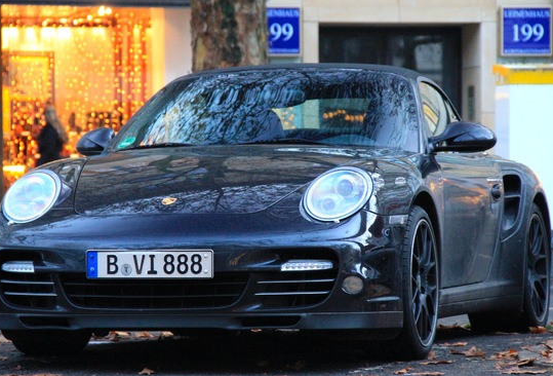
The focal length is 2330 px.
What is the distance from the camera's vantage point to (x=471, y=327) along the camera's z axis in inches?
530

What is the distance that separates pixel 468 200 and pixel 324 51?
24.4m

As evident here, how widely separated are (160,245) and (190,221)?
19 cm

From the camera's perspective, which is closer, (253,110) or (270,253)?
(270,253)

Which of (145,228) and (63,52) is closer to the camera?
(145,228)

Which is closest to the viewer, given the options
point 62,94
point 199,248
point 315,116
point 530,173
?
point 199,248

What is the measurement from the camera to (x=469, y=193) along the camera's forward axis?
38.4 feet

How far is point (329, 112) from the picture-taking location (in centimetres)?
1123

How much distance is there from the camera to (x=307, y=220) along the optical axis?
9.41 m

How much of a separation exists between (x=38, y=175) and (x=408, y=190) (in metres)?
1.65

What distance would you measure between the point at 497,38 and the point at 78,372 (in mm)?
25846

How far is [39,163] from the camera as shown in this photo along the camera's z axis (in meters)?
32.2

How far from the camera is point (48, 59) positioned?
1318 inches

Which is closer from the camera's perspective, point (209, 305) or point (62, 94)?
point (209, 305)

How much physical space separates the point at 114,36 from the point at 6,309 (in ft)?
79.0

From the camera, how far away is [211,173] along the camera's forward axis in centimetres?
998

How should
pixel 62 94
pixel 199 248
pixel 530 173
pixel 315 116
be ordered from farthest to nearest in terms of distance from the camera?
pixel 62 94
pixel 530 173
pixel 315 116
pixel 199 248

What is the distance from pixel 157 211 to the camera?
9588 millimetres

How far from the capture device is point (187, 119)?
11.6 metres

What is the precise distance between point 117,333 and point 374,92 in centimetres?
259

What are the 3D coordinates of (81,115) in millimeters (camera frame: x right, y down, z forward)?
(-2819, -1046, 33706)

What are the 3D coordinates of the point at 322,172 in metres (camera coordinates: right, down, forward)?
(0.19, -0.07, 9.74)

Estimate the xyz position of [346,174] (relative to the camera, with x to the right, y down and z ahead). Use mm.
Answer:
(289, -57, 9676)
